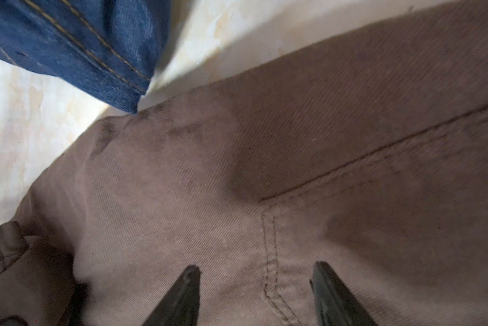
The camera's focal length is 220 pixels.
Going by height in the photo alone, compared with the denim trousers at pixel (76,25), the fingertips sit lower.
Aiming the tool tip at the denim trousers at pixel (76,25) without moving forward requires 66 mm to the left and 94 mm up.
